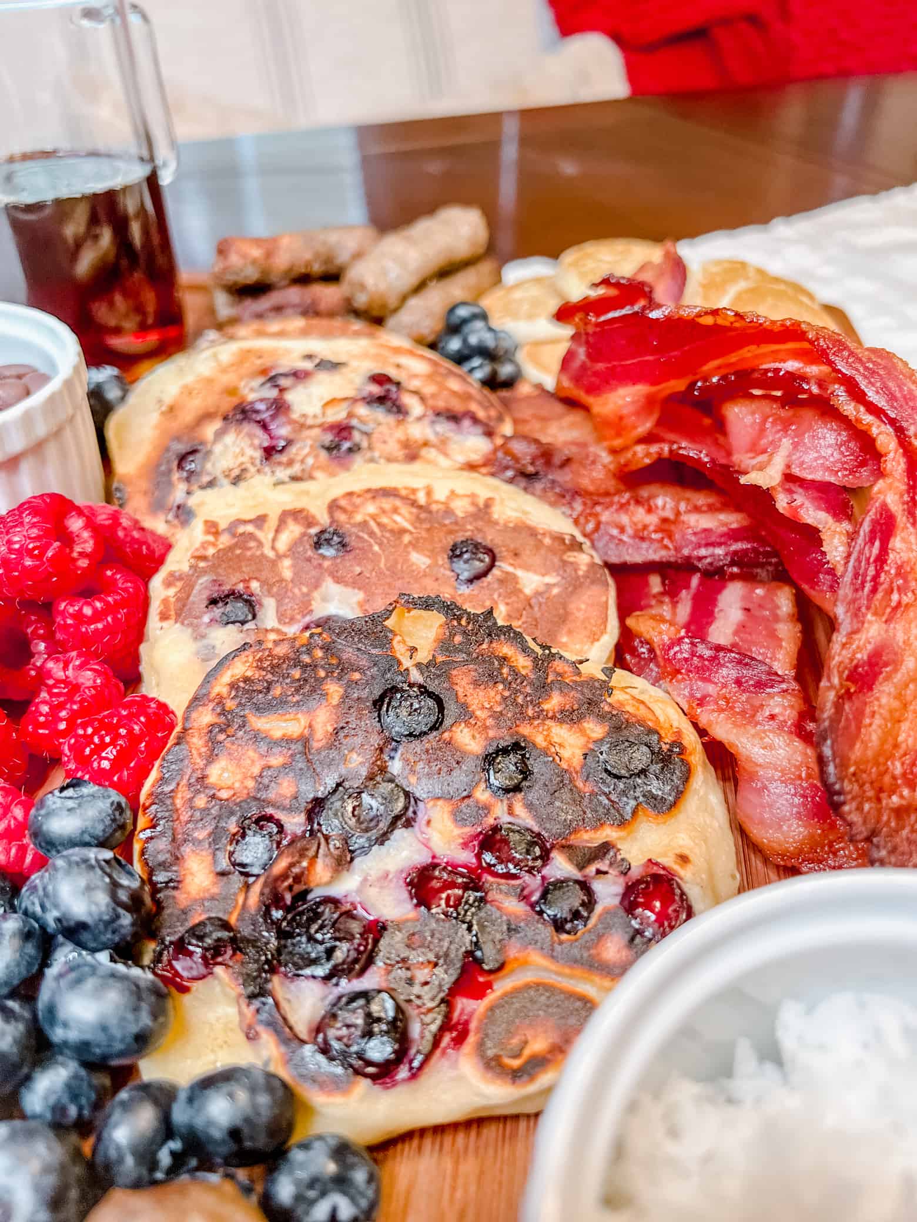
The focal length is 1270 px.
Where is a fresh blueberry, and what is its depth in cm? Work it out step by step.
Position in the image: (103, 1011)
Opposite edges: (38, 1000), (169, 1021)
Span in pixels = sqrt((169 - 38)^2 + (1021 - 1000)^2) = 133 px
Real span ≈ 1.8 cm
Depth = focal length * real span / span in pixels = 1270 * 1.8 / 133 = 17.2 cm
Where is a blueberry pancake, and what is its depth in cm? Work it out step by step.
Position in the image: (416, 862)
Opposite edges: (157, 959), (705, 759)
Span in pixels = sqrt((705 - 157)^2 + (959 - 759)^2) = 583 px
Real span ≈ 8.8 cm
Depth = focal length * real span / span in pixels = 1270 * 8.8 / 583 = 19.2 cm
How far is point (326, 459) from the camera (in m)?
0.254
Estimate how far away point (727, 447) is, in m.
0.246
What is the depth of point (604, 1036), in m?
0.145
